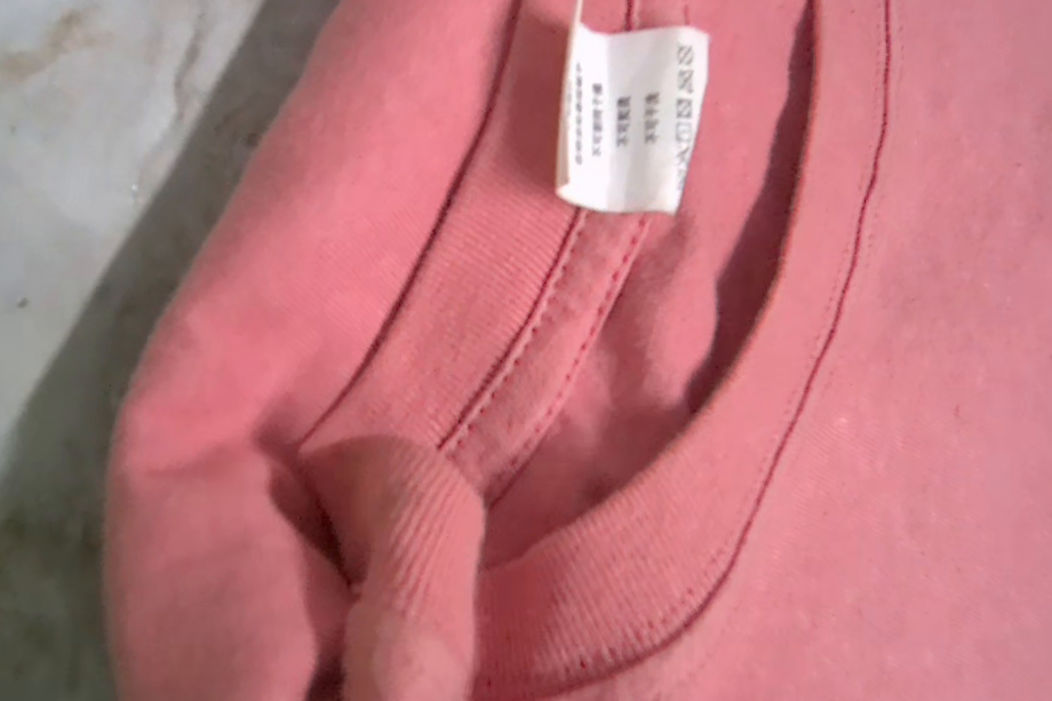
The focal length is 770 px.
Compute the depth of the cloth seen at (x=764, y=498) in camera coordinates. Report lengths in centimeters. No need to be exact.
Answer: about 11 cm
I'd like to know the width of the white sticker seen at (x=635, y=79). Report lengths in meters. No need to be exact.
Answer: about 0.02 m
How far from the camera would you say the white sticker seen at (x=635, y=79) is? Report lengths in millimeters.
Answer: about 111 mm
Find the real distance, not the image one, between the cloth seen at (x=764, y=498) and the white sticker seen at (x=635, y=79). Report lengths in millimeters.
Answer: about 60 mm
